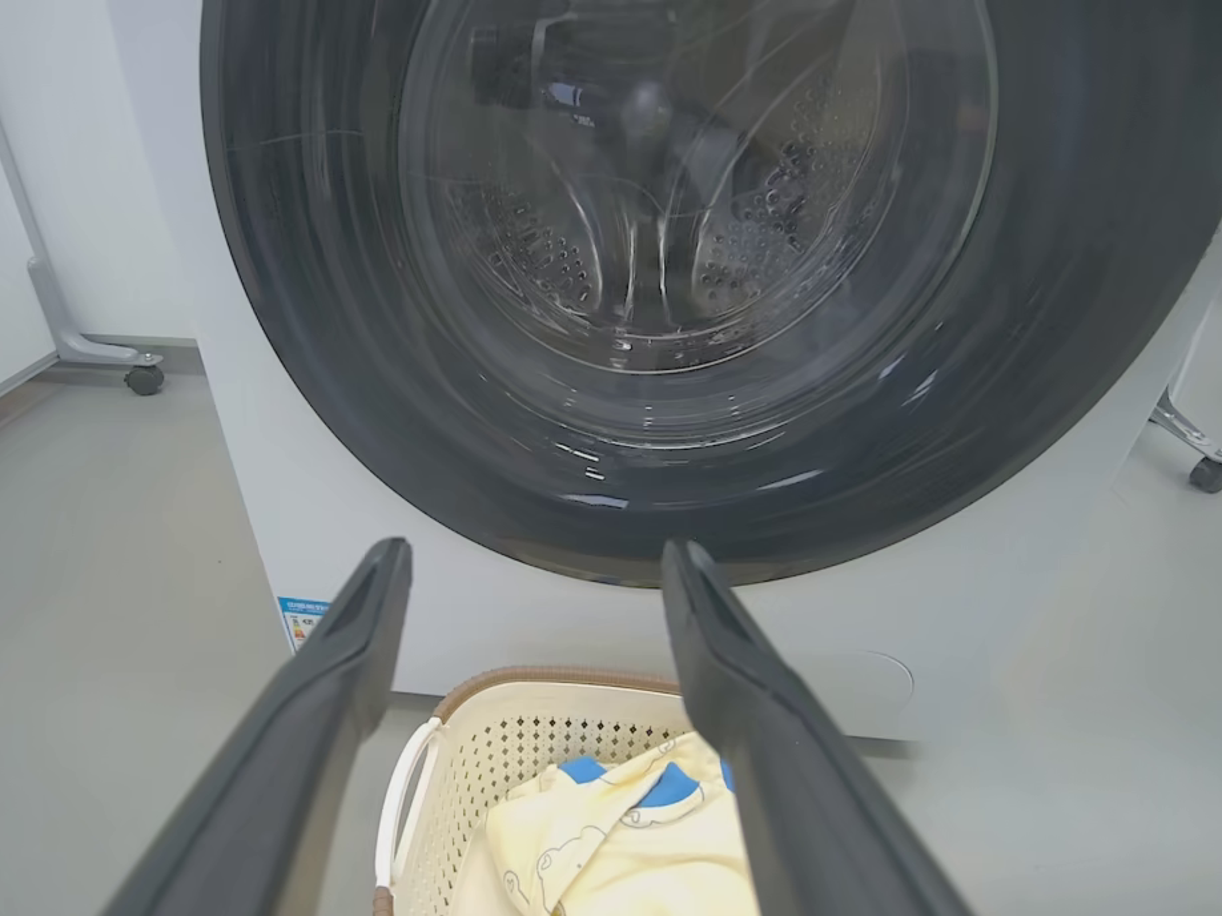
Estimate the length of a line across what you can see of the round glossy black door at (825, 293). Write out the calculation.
Physical size ~ 44.7 cm
Opposite edges: (246, 293), (1178, 293)
Size in the image = 1178 - 246 = 932 px
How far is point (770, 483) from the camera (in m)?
0.380
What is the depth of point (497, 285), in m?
0.392
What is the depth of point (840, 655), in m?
0.488
